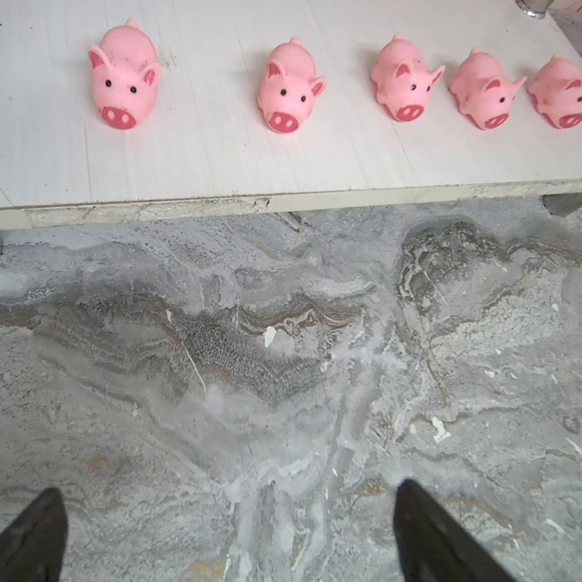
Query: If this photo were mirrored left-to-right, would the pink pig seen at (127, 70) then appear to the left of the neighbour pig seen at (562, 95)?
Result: no
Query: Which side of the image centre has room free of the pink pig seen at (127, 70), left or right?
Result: right
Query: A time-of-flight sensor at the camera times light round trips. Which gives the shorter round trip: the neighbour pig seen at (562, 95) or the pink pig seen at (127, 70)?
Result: the pink pig
